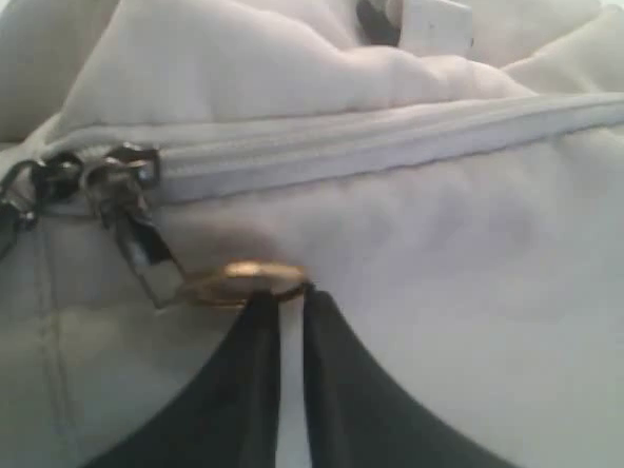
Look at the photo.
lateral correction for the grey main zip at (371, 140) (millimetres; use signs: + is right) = 19
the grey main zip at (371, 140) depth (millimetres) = 125
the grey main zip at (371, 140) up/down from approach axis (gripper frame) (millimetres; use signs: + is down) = -42
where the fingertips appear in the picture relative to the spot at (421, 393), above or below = above
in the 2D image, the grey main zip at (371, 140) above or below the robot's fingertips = above
